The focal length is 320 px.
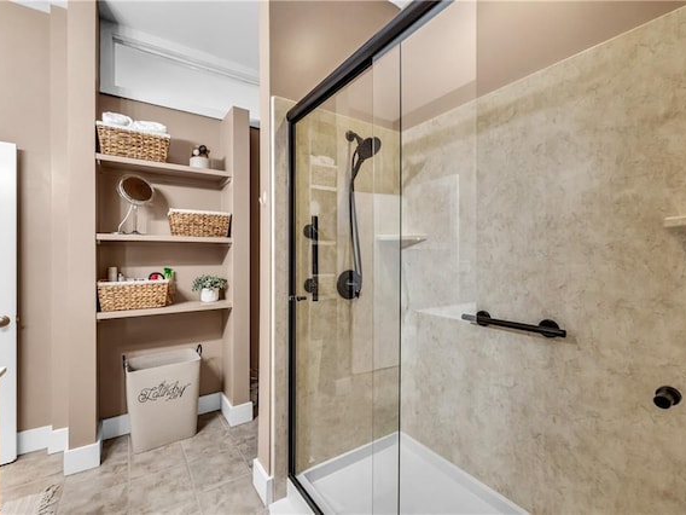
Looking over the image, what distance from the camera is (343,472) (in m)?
1.63

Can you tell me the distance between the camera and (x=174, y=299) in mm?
2411

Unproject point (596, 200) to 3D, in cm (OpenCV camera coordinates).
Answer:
(94, -21, 123)

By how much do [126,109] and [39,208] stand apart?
0.86 metres

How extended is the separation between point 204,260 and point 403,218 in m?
1.60

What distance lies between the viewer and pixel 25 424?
1979 mm

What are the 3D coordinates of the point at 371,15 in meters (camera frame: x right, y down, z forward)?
(0.18, -1.58, 2.12)

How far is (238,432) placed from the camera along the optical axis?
230cm

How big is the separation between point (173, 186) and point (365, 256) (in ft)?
5.54

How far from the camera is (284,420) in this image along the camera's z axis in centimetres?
163

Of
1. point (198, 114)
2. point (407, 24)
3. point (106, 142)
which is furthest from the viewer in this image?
point (198, 114)

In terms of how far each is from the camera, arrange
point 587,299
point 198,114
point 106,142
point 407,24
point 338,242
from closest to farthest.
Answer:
point 407,24 → point 587,299 → point 338,242 → point 106,142 → point 198,114

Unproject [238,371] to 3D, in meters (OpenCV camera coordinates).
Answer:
(-0.79, 0.86, 2.42)

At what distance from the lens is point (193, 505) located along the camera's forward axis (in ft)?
5.30

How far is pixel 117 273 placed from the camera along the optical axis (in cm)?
215

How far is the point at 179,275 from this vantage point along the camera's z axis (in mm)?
2456

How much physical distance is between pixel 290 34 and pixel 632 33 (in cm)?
144

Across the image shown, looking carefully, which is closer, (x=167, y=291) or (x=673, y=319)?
(x=673, y=319)

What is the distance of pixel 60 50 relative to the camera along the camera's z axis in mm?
1973

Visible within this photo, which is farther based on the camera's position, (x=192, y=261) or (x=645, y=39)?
(x=192, y=261)

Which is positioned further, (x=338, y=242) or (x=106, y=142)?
(x=106, y=142)

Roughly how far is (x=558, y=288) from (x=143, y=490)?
227 cm

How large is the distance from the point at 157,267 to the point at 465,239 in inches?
83.4
